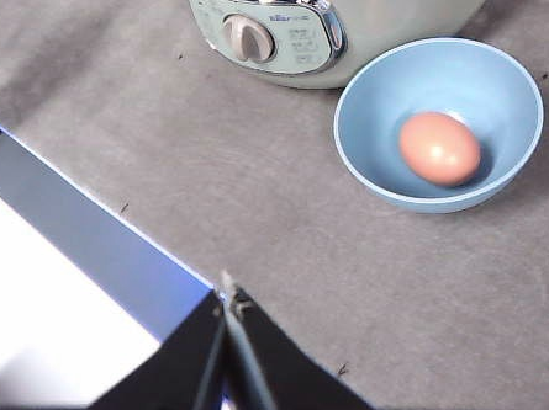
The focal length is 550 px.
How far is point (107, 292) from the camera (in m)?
0.439
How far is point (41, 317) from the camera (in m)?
0.444
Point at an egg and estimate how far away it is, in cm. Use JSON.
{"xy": [438, 147], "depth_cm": 35.4}
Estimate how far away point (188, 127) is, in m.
0.477
